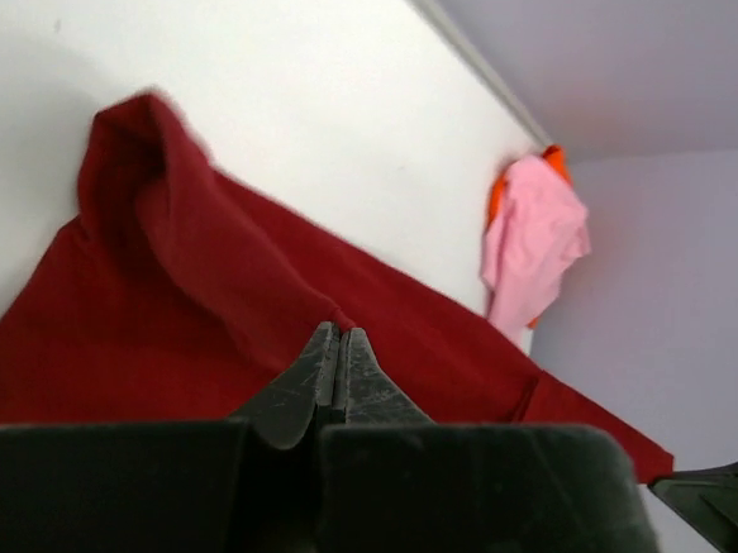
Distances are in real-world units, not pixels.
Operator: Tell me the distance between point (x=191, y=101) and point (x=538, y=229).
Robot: 0.57 m
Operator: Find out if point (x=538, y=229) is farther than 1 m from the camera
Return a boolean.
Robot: false
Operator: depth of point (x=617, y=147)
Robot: 0.90 m
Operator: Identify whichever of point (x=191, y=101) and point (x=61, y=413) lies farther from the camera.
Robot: point (x=191, y=101)
